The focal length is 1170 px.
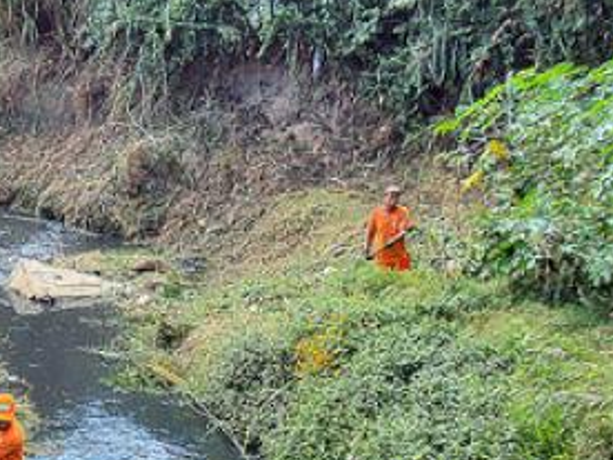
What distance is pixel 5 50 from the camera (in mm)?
16509

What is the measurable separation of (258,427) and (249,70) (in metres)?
7.48

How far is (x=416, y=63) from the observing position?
42.5 feet

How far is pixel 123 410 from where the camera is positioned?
8.76 meters

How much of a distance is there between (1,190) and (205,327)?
246 inches

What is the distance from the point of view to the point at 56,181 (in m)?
15.0

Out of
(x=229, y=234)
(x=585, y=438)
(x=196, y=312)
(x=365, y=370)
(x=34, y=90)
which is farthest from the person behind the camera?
(x=34, y=90)

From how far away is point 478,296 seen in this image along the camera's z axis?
29.3 ft

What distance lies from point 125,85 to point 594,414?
9.79 metres

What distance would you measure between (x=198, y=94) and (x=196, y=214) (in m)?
1.93

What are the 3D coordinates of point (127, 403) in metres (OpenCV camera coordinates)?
(-1.37, 1.34, 8.90)

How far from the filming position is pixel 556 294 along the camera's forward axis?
863 centimetres

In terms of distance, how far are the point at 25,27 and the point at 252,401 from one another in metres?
9.43

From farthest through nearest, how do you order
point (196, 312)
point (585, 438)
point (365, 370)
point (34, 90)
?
point (34, 90)
point (196, 312)
point (365, 370)
point (585, 438)

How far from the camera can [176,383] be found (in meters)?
9.26

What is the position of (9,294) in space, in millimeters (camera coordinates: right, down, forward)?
(-2992, 640, 11539)

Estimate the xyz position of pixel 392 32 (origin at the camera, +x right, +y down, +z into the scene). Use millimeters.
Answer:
(915, -2205, 13662)

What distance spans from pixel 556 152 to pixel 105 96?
8.30 meters

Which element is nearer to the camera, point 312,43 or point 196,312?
point 196,312

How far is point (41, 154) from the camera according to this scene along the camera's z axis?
15641mm

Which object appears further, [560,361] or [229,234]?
[229,234]

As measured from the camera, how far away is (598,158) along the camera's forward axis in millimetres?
8441

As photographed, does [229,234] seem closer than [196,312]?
No
